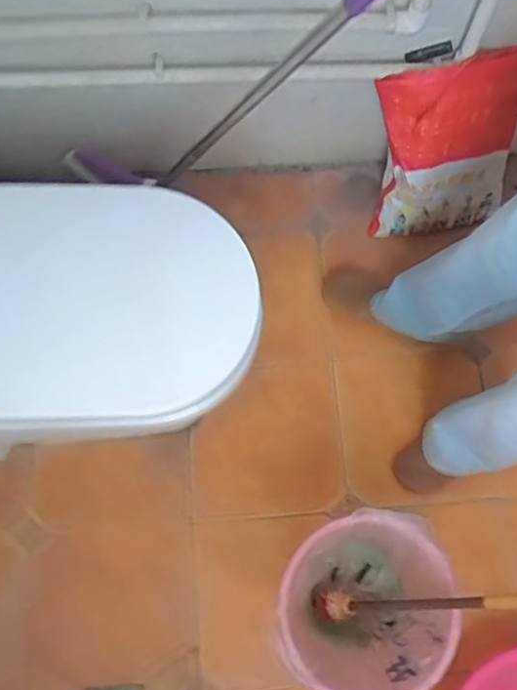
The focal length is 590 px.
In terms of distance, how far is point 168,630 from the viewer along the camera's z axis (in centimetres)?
107.1

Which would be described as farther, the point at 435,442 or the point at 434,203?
the point at 434,203

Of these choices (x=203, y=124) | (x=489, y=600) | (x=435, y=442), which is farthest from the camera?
(x=203, y=124)

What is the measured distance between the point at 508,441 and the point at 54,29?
87.7 cm

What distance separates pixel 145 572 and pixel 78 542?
5.41 inches

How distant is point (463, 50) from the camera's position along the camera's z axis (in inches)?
39.23

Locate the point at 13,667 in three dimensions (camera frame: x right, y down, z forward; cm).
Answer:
(-42.9, 56.4, 102.5)

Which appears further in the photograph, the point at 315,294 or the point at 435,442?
the point at 315,294

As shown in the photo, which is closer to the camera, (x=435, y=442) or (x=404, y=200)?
(x=435, y=442)

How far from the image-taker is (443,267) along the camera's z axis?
0.84m

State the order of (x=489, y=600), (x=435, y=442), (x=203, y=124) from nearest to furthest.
1. (x=489, y=600)
2. (x=435, y=442)
3. (x=203, y=124)

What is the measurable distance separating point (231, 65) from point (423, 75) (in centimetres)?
32.2

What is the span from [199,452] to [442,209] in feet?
2.25

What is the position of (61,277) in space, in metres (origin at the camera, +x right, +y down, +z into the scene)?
(-0.279, -0.095, 0.850)

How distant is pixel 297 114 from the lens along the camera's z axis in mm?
1167

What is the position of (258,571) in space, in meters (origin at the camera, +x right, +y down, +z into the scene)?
(-0.001, 0.429, 1.100)

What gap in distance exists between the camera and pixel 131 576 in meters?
1.09

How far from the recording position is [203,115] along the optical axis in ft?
3.58

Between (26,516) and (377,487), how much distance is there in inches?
26.17

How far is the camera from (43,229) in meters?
0.85

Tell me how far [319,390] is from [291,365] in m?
0.08

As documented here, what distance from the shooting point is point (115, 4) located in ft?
2.94

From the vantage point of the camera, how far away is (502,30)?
0.97 meters
